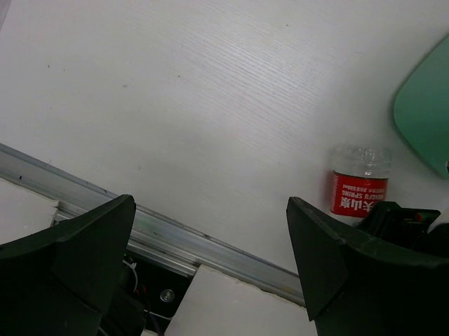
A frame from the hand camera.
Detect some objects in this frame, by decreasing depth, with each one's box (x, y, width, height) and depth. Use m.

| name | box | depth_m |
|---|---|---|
| plastic water bottle | [330, 144, 61, 81] | 0.370 |
| green plastic object | [394, 36, 55, 142] | 0.367 |

